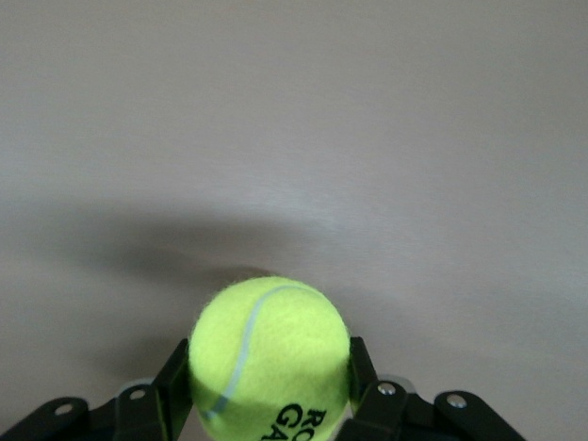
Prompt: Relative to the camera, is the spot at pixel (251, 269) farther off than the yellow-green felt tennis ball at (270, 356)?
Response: Yes

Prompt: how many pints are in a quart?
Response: two pints

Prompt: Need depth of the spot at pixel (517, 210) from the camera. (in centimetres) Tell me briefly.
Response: It's about 20.9 centimetres away.

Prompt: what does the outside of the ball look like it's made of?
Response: fuzzy felt

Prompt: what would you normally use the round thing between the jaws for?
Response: it's normally hit back and forth with rackets in a game of tennis.

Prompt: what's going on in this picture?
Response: a black gripper is holding a yellow-green tennis ball in front of a plain grey surface.

